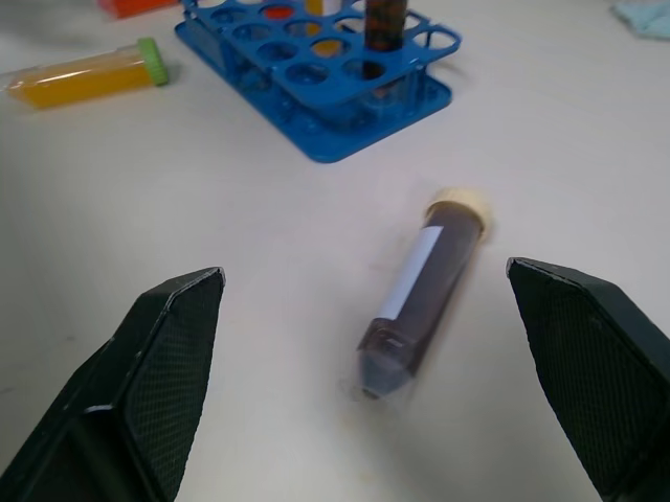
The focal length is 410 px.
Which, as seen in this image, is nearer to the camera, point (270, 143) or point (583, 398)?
point (583, 398)

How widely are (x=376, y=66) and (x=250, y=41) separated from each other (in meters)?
0.094

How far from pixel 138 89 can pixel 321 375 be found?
0.976ft

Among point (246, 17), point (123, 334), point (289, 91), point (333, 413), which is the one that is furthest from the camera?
point (246, 17)

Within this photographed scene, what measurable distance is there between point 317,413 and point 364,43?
230mm

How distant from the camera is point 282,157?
297 millimetres

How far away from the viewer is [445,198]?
0.225 metres

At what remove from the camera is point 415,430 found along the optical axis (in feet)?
0.562

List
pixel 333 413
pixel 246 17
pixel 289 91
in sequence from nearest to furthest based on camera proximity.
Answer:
1. pixel 333 413
2. pixel 289 91
3. pixel 246 17

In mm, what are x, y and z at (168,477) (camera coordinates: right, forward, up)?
(-26, 67, -37)

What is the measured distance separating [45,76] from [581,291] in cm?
38.7

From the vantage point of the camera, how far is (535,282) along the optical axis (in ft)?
0.289

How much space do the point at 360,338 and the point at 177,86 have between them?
0.927 feet

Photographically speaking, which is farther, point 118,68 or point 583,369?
point 118,68

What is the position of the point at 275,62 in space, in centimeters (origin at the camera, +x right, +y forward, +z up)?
(-3.3, 26.4, 12.1)

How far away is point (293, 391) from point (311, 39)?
0.770 feet

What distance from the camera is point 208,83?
14.03 inches

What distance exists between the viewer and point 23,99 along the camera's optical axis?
0.325m

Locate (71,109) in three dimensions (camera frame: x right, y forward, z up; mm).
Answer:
(-212, 339, 117)

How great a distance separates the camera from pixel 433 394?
178 millimetres

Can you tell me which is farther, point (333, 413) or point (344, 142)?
point (344, 142)

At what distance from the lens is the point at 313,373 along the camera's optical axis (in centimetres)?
19.3

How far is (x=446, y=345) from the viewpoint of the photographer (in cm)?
19.0
